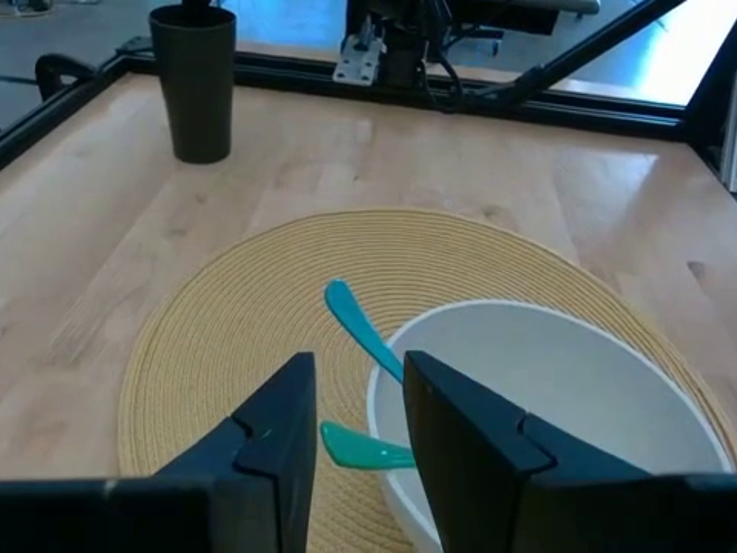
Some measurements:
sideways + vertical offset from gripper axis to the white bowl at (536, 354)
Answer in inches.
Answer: 4 inches right, 3 inches down
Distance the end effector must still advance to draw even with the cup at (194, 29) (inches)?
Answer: Approximately 14 inches
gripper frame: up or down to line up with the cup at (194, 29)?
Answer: Up
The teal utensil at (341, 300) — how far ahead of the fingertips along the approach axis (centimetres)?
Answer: Approximately 12 centimetres
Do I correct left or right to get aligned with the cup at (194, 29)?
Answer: Left
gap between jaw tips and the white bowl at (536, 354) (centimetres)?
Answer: Approximately 20 centimetres
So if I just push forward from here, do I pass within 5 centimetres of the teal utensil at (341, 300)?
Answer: Yes
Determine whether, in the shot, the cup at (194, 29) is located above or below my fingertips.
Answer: Above
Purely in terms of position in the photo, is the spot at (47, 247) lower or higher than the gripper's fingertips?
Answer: Higher
